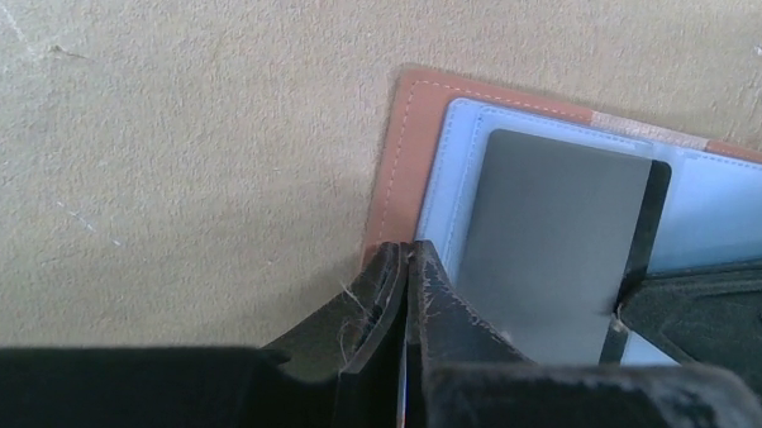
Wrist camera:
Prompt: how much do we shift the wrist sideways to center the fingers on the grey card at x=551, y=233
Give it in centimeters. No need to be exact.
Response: 4 cm to the right

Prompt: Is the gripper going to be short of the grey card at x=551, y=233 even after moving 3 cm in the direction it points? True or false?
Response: false

